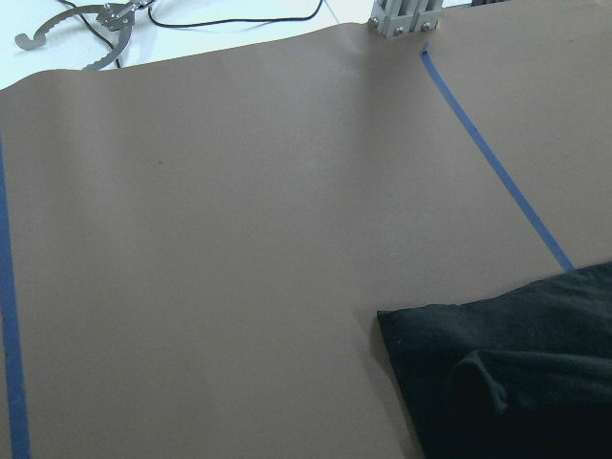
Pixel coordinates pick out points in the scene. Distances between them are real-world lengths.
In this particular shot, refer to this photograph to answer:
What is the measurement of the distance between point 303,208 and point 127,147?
0.155 m

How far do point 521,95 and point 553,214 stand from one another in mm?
140

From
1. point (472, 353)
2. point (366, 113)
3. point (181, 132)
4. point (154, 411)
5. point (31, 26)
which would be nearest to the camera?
point (154, 411)

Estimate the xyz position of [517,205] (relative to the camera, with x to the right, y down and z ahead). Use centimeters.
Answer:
(18.0, -2.3, 37.9)

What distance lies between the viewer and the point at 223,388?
286 mm

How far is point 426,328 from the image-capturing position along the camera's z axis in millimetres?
308

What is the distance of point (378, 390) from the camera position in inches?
11.62

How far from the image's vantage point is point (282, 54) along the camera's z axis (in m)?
0.439

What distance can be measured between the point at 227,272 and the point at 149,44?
1.310 feet

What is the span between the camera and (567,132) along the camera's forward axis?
0.426m

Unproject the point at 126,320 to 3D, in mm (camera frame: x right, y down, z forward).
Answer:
(-122, 60, 301)

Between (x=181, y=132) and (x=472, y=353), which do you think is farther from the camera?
(x=181, y=132)

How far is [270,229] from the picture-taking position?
1.131 feet

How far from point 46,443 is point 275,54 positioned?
1.216ft

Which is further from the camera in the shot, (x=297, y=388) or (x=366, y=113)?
(x=366, y=113)

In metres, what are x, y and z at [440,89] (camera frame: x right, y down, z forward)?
(0.132, -0.140, 0.437)

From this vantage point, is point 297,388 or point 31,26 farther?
point 31,26

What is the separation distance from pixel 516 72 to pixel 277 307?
13.97 inches

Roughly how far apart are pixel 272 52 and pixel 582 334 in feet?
1.189

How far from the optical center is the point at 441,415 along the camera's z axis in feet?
0.941

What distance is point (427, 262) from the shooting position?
13.57 inches

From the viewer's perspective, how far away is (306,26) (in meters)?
0.627

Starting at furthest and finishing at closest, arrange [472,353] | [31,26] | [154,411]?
[31,26] → [472,353] → [154,411]
